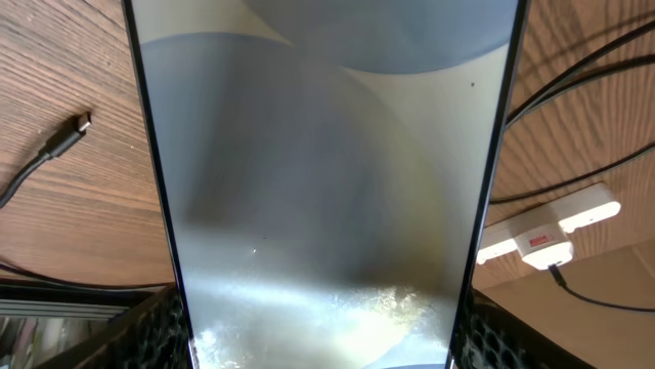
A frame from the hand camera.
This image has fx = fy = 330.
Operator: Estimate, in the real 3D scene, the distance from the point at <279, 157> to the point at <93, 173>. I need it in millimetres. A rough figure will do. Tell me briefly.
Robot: That's roughly 192 mm.
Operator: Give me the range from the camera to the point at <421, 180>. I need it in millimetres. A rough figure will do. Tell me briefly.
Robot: Maybe 74 mm.
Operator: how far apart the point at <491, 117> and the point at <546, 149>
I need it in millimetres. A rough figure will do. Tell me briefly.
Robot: roughly 252 mm
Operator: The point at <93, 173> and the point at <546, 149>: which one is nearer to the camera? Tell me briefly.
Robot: Pretty sure it's the point at <93, 173>.
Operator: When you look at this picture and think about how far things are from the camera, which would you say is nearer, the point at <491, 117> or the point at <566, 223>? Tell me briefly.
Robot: The point at <491, 117> is closer.
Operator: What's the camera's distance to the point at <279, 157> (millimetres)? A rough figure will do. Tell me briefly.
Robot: Maybe 74 mm.
